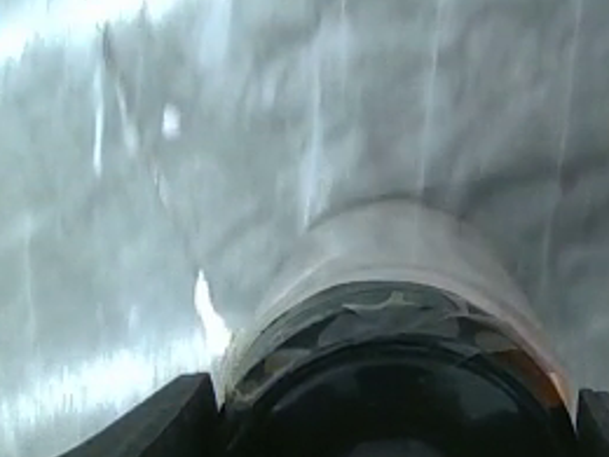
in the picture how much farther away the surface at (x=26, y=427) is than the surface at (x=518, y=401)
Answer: approximately 138 mm
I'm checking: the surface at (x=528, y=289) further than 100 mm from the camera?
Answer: yes
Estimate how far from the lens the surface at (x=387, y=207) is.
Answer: approximately 231 mm
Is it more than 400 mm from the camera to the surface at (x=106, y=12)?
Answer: no
